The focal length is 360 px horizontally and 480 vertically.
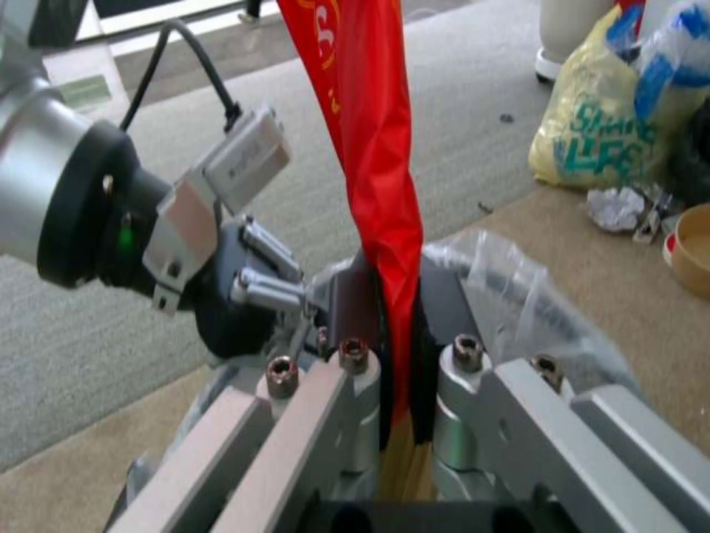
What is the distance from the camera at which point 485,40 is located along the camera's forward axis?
2.178 metres

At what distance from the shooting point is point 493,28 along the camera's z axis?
234.9cm

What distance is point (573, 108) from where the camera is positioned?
876 millimetres

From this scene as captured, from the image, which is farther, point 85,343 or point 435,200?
point 435,200

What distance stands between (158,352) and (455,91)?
56.17 inches

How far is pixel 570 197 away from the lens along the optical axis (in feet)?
3.018

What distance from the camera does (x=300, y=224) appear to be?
3.427ft

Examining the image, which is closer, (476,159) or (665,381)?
(665,381)

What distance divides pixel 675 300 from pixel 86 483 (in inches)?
41.24

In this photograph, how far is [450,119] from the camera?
1413mm

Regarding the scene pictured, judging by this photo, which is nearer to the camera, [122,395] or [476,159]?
[122,395]

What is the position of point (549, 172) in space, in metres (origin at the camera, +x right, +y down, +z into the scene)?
(0.512, -0.187, 0.943)

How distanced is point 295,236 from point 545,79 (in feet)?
4.074

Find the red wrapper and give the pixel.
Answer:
(374, 149)

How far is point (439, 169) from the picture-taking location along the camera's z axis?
1143 millimetres

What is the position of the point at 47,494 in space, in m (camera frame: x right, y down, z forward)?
(-0.491, 0.272, 0.568)

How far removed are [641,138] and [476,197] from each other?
373mm

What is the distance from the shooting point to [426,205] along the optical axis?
1008 mm
